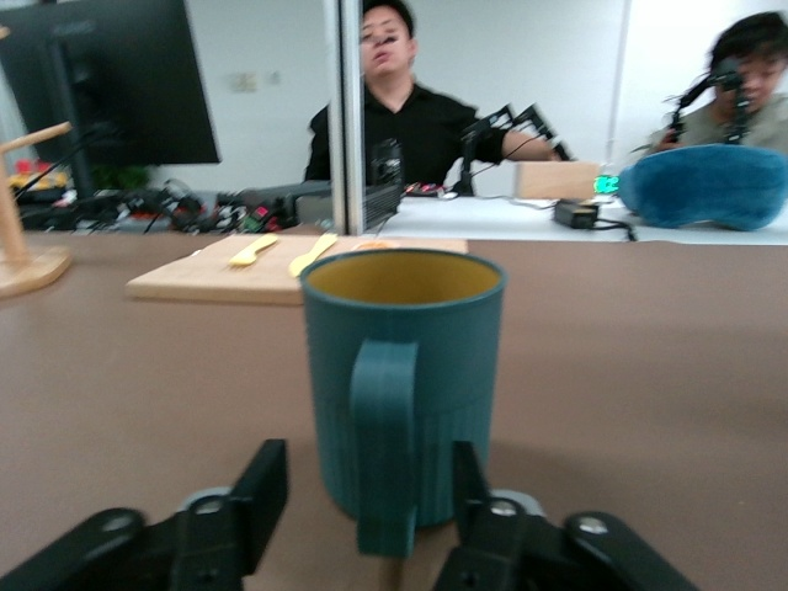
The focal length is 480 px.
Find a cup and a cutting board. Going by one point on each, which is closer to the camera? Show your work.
Cup: pixel (403, 320), depth ≈ 15.5 cm
Cutting board: pixel (198, 277), depth ≈ 47.3 cm
Depths: 15.5 < 47.3
Closer: cup
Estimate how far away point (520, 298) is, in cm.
46.1
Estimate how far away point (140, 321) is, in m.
0.407
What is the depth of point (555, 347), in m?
0.355
